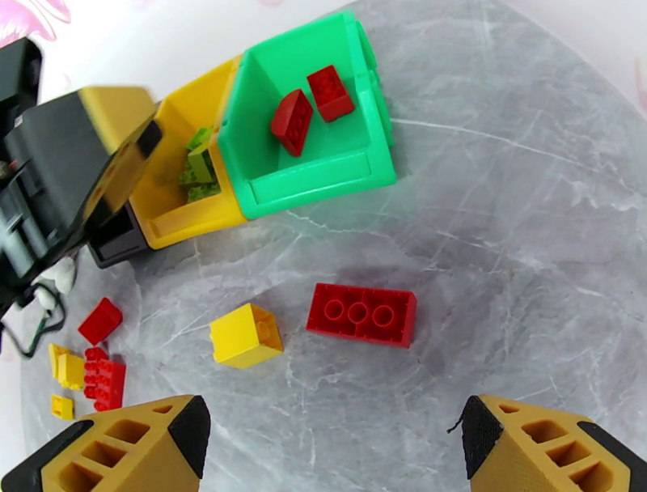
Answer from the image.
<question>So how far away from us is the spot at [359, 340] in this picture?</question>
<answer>7.9 in.</answer>
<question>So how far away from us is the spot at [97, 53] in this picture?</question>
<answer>14.2 in.</answer>
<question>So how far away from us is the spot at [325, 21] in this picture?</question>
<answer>10.5 in.</answer>
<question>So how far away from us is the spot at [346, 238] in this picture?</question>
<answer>10.0 in.</answer>
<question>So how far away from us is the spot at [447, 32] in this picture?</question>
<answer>12.2 in.</answer>
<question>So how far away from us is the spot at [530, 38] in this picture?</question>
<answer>10.3 in.</answer>
